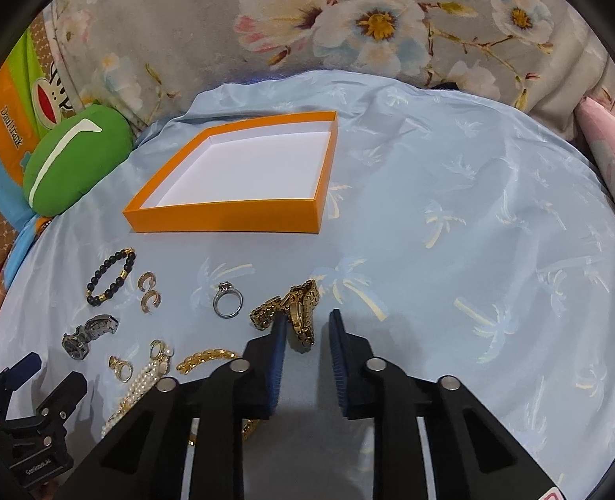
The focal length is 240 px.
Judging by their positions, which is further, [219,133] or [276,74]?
[276,74]

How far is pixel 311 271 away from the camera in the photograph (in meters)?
0.158

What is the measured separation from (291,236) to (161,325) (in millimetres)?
115

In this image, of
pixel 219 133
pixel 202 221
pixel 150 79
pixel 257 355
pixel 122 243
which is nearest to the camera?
pixel 257 355

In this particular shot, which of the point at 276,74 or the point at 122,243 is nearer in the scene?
the point at 122,243

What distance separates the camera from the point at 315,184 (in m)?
0.225

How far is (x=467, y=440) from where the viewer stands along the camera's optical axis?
0.038 m

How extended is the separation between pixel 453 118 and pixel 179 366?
41.9cm

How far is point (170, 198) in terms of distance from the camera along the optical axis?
0.255 metres

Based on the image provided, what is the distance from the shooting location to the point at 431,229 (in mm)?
169

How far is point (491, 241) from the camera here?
0.497 ft

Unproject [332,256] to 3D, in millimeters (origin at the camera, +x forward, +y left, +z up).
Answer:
(165, -17, -5)

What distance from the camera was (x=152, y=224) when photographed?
0.672ft

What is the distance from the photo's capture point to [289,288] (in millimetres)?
152

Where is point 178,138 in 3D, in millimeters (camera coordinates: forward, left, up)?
(390, 248, 218)

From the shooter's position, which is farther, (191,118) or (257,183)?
(191,118)

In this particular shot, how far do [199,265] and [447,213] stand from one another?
0.670ft

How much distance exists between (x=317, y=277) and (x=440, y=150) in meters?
0.219

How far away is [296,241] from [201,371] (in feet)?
0.362

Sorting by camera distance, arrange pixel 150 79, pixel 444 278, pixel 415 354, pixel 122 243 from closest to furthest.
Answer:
pixel 415 354 < pixel 444 278 < pixel 122 243 < pixel 150 79

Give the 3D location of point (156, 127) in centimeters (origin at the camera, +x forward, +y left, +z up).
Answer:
(47.2, 37.9, 31.0)

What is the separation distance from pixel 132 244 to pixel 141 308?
9.5 centimetres

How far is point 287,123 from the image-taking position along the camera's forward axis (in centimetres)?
30.9
